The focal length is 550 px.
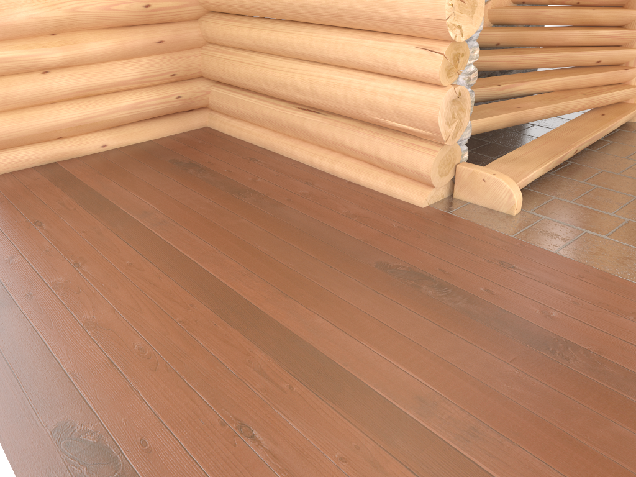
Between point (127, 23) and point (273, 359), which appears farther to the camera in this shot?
point (127, 23)

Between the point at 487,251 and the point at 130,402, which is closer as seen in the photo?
the point at 130,402

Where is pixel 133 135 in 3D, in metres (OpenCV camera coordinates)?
(-1.88, -1.06, 5.63)

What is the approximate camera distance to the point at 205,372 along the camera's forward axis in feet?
8.43

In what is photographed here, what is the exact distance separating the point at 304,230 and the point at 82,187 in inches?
82.2

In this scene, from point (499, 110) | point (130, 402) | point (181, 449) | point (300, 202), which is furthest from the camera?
point (499, 110)

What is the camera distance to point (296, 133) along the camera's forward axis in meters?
5.08

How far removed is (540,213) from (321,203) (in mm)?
1605

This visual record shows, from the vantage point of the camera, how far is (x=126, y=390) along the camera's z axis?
2482 millimetres

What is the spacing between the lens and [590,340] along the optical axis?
2713mm

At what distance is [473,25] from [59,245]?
3.14m

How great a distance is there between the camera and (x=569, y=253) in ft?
11.4

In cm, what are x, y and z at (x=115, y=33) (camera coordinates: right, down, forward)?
(-191, -193, 520)

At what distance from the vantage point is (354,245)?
3.64m

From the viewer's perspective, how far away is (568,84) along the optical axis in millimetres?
5459

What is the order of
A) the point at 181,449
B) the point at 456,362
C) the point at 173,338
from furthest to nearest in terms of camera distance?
1. the point at 173,338
2. the point at 456,362
3. the point at 181,449

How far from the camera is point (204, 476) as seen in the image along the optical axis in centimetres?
206

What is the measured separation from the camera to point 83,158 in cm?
530

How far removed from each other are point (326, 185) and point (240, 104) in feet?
5.51

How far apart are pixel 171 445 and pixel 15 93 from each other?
3.91 m

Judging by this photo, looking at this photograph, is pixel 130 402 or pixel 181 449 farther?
pixel 130 402

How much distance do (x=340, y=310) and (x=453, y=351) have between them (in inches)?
25.4

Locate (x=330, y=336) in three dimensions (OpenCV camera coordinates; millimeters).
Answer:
(65, 496, 2792)
